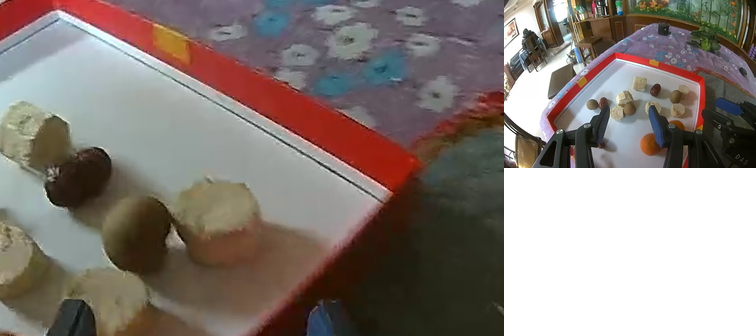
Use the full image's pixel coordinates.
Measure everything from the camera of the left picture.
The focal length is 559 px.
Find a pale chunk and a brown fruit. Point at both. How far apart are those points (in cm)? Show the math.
Pale chunk: pixel (220, 220), depth ≈ 17.9 cm
Brown fruit: pixel (138, 231), depth ≈ 17.9 cm
Difference across the image ≈ 2.6 cm
Depth difference = 17.9 - 17.9 = 0.0 cm
Straight-line distance = √(difference across the image² + depth difference²) = √(2.6² + 0.0²) = 2.6 cm
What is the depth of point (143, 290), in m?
0.170
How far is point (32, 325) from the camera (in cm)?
18.3
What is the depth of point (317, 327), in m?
0.107
